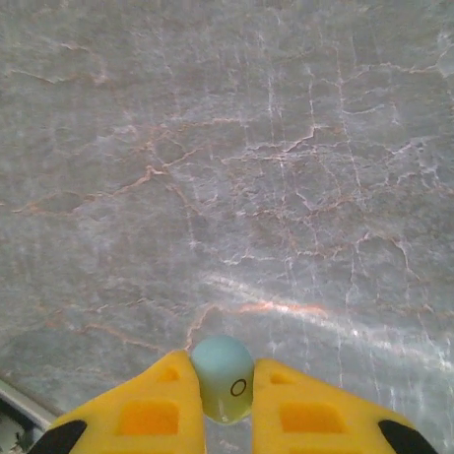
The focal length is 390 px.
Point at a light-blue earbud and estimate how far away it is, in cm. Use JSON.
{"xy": [223, 379], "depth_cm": 8.1}
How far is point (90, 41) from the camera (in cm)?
24.2
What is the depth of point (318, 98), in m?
0.187
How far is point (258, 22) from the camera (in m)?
0.191
